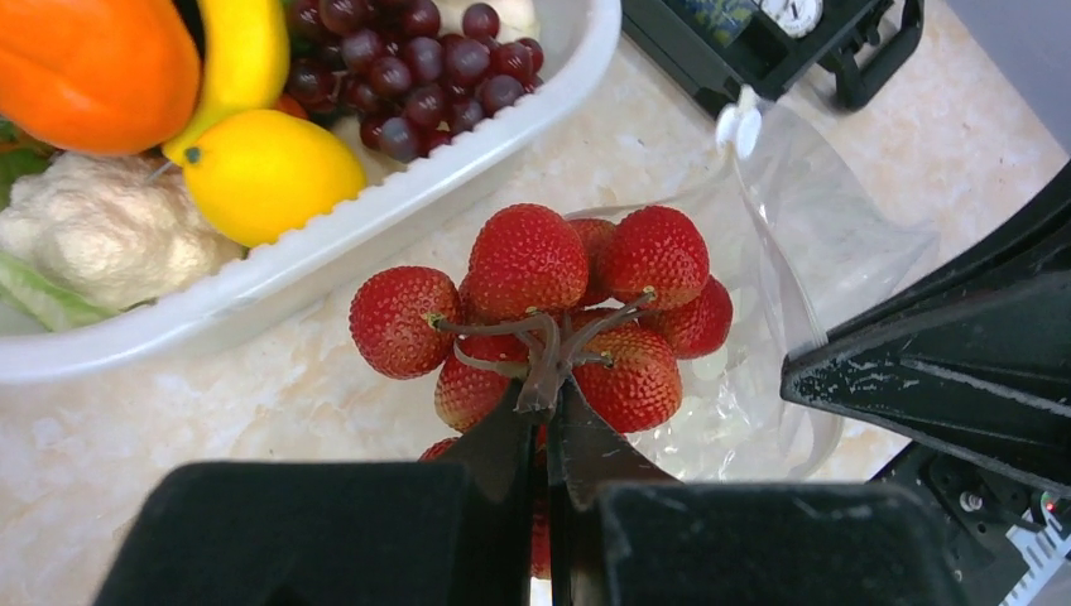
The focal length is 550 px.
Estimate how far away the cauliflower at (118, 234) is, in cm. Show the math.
Real size ≈ 6.0 cm
Edges: (80, 293), (153, 181)
Size in pixels = √((153 - 80)² + (293 - 181)²) = 134 px
Distance = focal length · real size / size in pixels = 550 · 6.0 / 134 = 24.6 cm
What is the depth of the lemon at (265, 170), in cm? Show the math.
Real size ≈ 6.3 cm
Edges: (199, 208), (332, 134)
Size in pixels = √((332 - 199)² + (208 - 134)²) = 152 px
Distance = focal length · real size / size in pixels = 550 · 6.3 / 152 = 22.8 cm
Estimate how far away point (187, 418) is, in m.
0.319
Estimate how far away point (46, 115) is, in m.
0.197
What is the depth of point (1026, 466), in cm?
14.9
